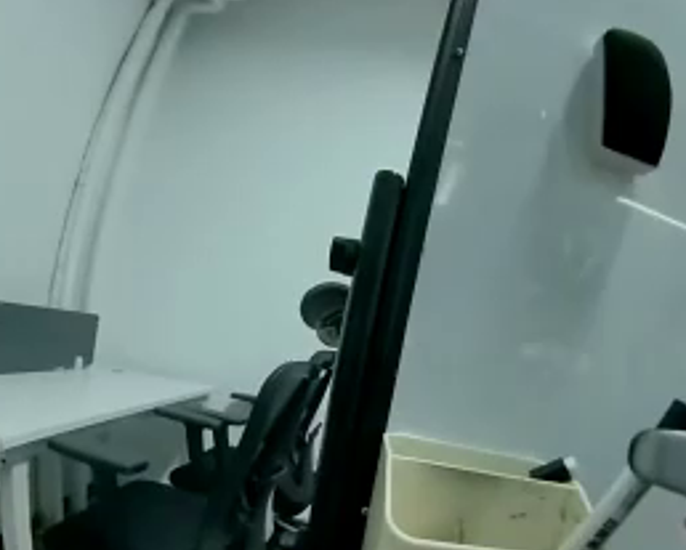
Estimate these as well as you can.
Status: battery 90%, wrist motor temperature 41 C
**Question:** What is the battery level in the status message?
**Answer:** 90%

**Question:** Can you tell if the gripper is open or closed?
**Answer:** No, too little of the gripper can be made out to tell whether it is open or closed.

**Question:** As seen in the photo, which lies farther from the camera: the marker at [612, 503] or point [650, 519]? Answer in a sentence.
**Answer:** Comparing the marker at [612, 503] with point [650, 519], the object at greater depth is point [650, 519].

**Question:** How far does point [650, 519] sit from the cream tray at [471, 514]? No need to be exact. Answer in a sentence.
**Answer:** The cream tray at [471, 514] and point [650, 519] are 188mm apart.

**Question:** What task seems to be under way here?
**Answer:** Possibly handling a marker at a whiteboard

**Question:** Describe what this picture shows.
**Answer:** A tilted view of an office shows a whiteboard with a black and white eraser on it and a cream tray below, with a white desk and black chairs to the left.

